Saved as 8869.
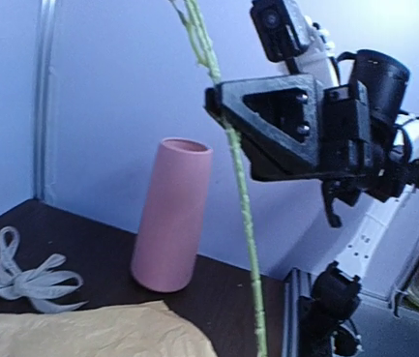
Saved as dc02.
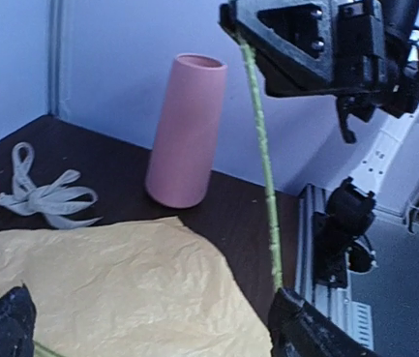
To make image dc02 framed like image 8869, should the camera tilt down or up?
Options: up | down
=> up
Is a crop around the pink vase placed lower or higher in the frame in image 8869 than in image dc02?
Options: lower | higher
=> lower
